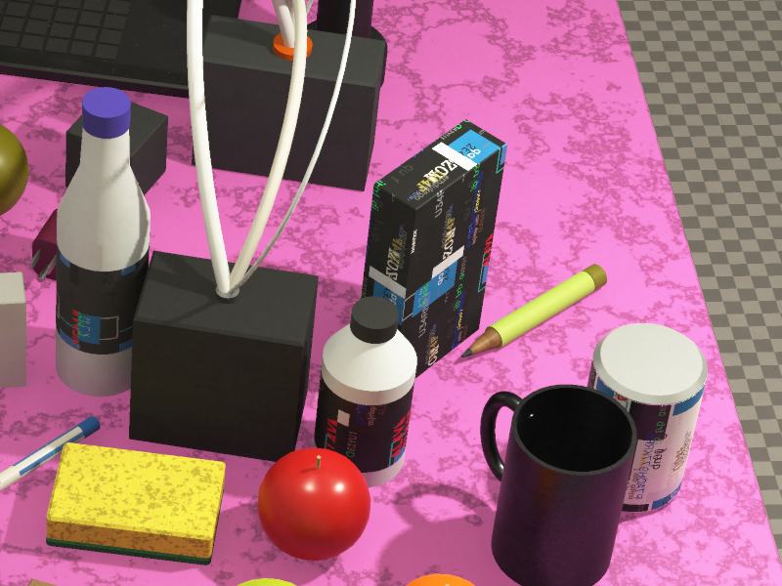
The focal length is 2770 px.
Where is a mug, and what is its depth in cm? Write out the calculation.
Pixel: (550, 502)
Edge pixels: (500, 484), (627, 484)
Size in pixels = 627 − 500 = 127 px
Real size ≈ 8.0 cm
Depth = focal length × real size ÷ size in pixels = 2770 × 8.0 ÷ 127 = 174.5 cm
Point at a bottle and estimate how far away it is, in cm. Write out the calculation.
Pixel: (367, 391)
Edge pixels: (319, 385), (411, 396)
Size in pixels = √((411 − 319)² + (396 − 385)²) = 93 px
Real size ≈ 6.0 cm
Depth = focal length × real size ÷ size in pixels = 2770 × 6.0 ÷ 93 = 178.7 cm
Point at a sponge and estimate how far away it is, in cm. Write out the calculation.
Pixel: (135, 504)
Edge pixels: (52, 493), (219, 514)
Size in pixels = √((219 − 52)² + (514 − 493)²) = 168 px
Real size ≈ 10.7 cm
Depth = focal length × real size ÷ size in pixels = 2770 × 10.7 ÷ 168 = 176.4 cm
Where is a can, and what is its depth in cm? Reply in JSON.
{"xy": [654, 402], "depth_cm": 174.8}
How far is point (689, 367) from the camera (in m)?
1.769
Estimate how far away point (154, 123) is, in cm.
198.6
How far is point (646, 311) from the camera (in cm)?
196.7
